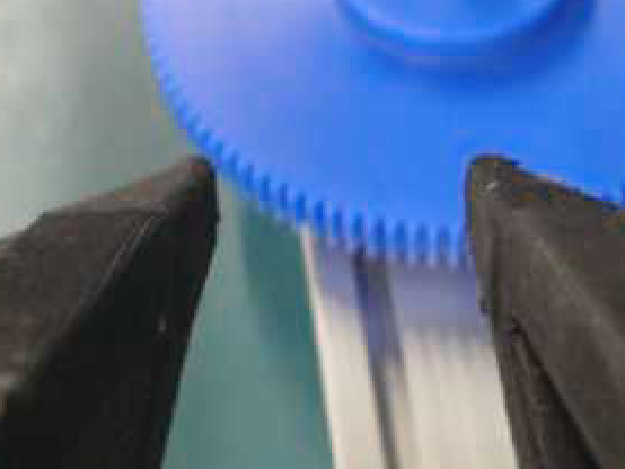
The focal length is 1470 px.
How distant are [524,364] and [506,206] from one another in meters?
0.016

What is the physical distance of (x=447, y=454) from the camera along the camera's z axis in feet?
1.085

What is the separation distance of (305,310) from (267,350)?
1.4cm

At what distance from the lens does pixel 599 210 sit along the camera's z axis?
13.4 centimetres

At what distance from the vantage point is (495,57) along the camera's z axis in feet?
1.120

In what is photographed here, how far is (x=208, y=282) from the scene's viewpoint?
0.373 metres

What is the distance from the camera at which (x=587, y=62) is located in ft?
1.119

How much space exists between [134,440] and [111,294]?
2.5 cm

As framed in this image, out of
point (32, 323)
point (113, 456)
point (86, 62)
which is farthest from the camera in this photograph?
point (86, 62)

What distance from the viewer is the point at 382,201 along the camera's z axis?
0.327m

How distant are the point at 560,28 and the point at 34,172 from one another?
145mm

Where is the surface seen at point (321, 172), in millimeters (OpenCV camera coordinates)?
(2, -14, 331)

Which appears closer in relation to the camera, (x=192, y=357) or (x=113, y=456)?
(x=113, y=456)

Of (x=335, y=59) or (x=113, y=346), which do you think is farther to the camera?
(x=335, y=59)

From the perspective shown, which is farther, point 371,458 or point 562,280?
point 371,458

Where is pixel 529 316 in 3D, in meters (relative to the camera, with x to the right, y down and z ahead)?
(0.020, 0.007, 0.133)

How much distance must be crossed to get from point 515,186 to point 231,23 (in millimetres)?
212

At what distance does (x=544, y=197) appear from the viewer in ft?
0.458

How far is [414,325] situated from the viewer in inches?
13.61

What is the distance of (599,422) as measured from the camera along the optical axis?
0.108 meters

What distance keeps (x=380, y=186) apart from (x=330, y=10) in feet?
0.164

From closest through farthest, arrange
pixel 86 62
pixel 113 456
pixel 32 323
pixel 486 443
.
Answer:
pixel 32 323 → pixel 113 456 → pixel 486 443 → pixel 86 62

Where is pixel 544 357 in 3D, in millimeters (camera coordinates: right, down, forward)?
(20, 11, 128)
